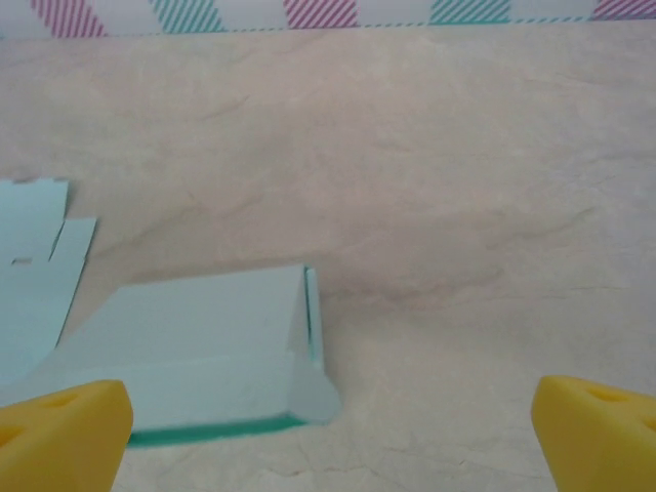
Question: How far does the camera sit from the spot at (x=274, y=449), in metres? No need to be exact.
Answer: About 0.27 m

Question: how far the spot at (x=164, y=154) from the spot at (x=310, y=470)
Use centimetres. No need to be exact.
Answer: About 33 cm

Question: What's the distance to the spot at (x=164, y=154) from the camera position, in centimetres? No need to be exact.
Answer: About 42 cm

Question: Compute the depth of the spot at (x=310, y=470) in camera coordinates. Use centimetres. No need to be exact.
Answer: About 26 cm

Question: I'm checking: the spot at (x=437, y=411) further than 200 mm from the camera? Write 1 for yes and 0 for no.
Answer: 1

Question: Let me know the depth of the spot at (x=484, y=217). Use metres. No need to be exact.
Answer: About 0.33 m

